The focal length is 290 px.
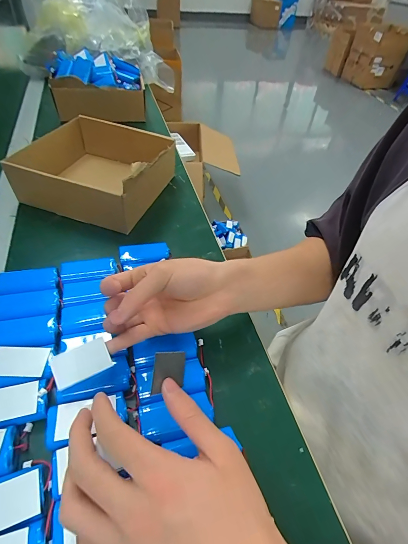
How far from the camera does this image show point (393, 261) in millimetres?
208

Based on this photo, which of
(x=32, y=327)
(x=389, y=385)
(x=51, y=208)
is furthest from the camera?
(x=51, y=208)

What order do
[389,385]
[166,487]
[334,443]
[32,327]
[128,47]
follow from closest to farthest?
[166,487] < [389,385] < [334,443] < [32,327] < [128,47]

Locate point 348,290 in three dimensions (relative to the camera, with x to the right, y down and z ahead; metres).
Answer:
(0.124, 0.016, 0.247)

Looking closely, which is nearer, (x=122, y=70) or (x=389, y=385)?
(x=389, y=385)

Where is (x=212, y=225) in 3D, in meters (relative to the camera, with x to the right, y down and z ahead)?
(0.044, -0.234, 1.462)

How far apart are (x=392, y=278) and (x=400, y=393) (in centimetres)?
8.3

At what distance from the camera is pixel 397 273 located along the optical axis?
0.204 meters

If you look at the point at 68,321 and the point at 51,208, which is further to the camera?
the point at 51,208

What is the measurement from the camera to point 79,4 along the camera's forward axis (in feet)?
2.624

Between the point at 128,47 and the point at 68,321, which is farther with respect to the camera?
the point at 128,47

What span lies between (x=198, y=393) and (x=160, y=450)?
0.350 feet

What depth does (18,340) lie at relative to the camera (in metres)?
0.305

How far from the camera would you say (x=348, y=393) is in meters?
0.248

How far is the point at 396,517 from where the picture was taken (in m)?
0.224

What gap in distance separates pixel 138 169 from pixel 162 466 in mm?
358

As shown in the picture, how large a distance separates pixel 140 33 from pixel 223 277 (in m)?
0.923

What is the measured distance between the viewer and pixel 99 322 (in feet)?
1.090

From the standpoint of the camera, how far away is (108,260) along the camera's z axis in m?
0.391

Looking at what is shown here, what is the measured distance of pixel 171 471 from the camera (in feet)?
0.574

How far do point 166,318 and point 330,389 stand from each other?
169 millimetres

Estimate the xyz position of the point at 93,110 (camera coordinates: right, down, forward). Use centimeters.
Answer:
(-27.2, -39.8, 72.8)

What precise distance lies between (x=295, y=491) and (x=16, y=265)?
42.2 cm
